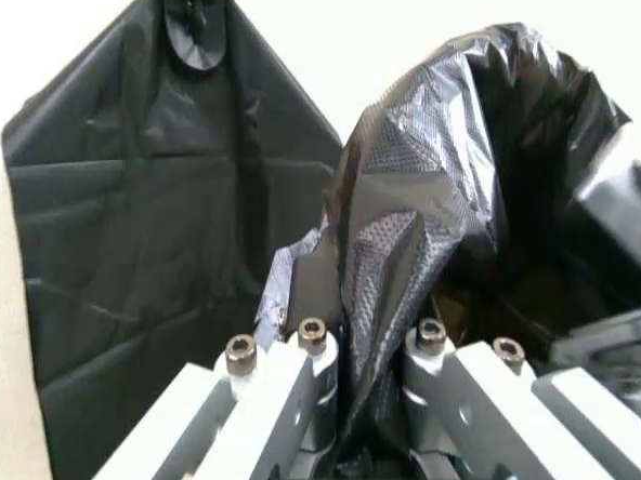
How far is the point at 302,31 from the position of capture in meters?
0.42

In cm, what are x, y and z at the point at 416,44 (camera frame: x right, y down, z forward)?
(14.3, -21.8, 52.4)

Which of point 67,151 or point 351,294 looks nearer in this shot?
point 351,294

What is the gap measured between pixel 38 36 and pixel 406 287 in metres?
0.34

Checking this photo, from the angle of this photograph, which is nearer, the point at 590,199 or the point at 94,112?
the point at 590,199

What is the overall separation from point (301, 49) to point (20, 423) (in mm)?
396

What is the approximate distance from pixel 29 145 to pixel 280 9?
0.27 m

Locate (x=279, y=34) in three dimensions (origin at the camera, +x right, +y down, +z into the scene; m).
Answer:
(-0.046, -0.177, 0.403)

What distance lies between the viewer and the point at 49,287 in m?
0.25

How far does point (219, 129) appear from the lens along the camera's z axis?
1.128ft

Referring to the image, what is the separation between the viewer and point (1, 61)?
26.8 cm

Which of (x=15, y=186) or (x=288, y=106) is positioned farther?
(x=288, y=106)

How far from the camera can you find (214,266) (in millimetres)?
357

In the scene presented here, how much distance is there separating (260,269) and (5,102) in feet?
0.77

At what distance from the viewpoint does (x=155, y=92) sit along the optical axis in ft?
1.00

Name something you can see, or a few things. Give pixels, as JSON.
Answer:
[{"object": "bag", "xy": [430, 202]}]

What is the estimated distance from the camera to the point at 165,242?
1.053 ft

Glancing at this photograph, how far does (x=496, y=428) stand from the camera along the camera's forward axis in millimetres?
67
